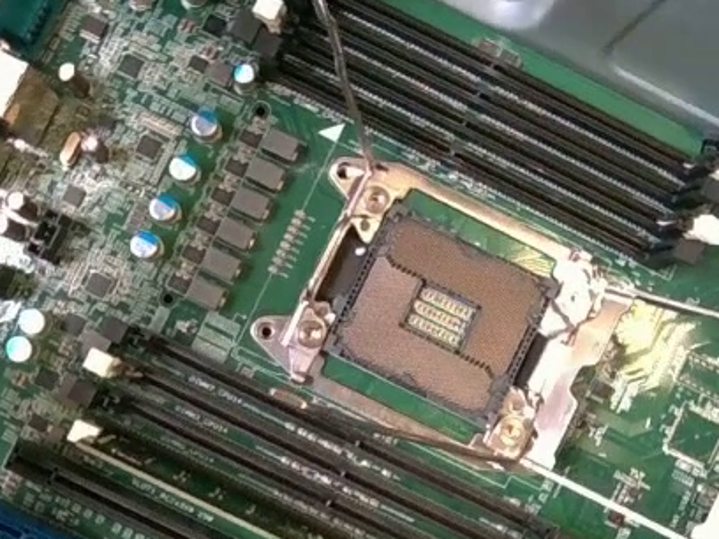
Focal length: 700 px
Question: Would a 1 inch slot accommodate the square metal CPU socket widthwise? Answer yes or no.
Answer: No

